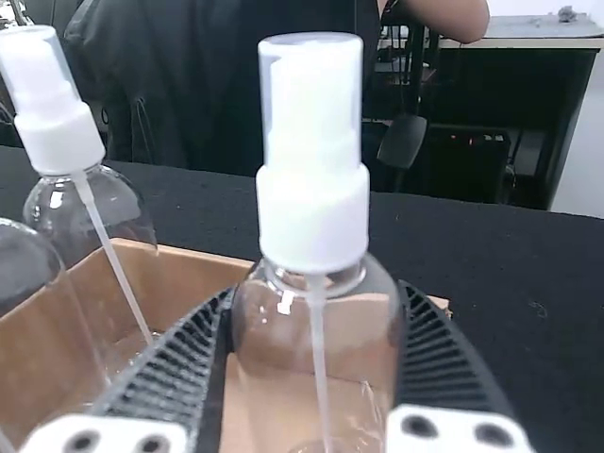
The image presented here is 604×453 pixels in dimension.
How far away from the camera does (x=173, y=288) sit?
19.3cm

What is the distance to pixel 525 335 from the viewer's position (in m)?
0.20

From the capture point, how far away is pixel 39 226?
142mm

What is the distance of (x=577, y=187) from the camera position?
1.40 meters

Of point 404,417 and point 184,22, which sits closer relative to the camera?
point 404,417

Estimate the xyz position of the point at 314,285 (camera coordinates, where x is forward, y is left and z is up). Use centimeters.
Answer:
(10.2, -0.4, -1.5)

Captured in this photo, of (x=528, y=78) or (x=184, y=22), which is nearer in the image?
(x=184, y=22)

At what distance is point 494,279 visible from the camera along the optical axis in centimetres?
23.0

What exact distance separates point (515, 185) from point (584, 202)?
26.8 cm

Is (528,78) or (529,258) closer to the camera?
(529,258)

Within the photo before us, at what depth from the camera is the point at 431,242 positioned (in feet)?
0.86

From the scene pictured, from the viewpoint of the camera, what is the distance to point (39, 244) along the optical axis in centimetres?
13.0

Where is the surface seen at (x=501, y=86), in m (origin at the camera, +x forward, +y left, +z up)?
(1.406, -0.670, 0.445)

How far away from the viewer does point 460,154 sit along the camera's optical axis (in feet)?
5.04

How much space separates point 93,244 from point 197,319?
69 mm

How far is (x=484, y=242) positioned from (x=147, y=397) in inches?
8.82

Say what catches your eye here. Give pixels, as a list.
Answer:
- thin dip tube [320, 378]
- corner bottle [311, 312]

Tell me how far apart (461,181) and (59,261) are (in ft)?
5.26
